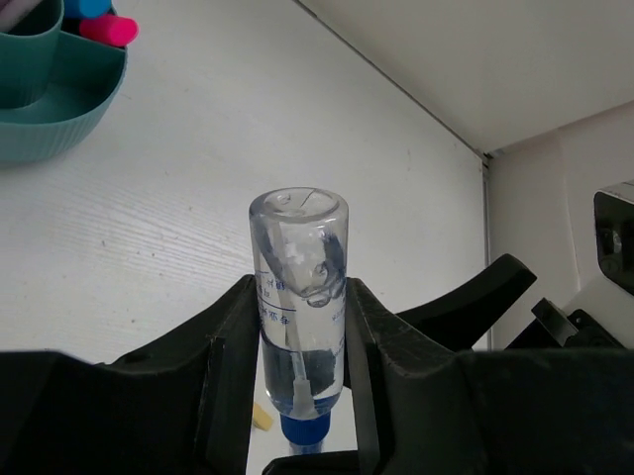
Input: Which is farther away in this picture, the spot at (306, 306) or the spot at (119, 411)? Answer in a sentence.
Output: I'd go with the spot at (306, 306).
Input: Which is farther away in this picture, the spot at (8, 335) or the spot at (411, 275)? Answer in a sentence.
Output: I'd go with the spot at (411, 275).
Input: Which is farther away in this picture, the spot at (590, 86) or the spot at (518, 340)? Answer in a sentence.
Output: I'd go with the spot at (590, 86).
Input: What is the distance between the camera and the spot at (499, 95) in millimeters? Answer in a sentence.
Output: It's 719 millimetres away.
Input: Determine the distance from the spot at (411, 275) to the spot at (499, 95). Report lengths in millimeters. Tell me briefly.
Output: roughly 392 millimetres
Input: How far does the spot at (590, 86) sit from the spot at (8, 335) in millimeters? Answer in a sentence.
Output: It's about 877 millimetres.
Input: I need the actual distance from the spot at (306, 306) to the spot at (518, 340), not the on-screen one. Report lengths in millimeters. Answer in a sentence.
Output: It's about 126 millimetres.
